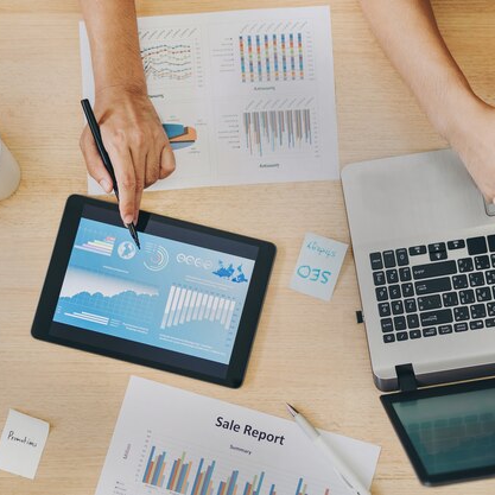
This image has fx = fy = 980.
Compute the depth of the pen at (106, 159) in camera coordinates. (Unit: centimeters) Round it. Number only.

102

Tell me the distance between the camera and the tablet at (153, 291). (Unit: centimeters) Round it. Number only.

107

Depth estimate for the white sticky note at (20, 444), please. (Unit: centimeters) Round it. Number only.

107

Could you estimate how far the sale report document at (241, 94) is from the camera (centimeters)? Round it. Number only.

109

